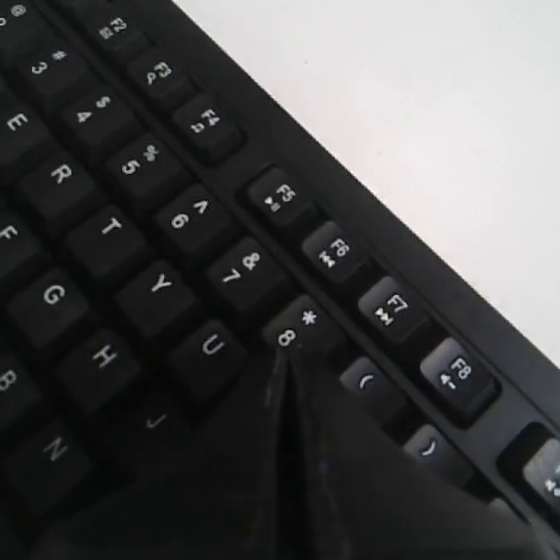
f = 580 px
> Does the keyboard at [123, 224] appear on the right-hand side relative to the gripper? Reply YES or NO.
NO.
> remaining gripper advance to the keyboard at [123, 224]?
About 34 mm.
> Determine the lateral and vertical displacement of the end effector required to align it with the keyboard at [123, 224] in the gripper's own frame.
38 mm to the left and 32 mm up.
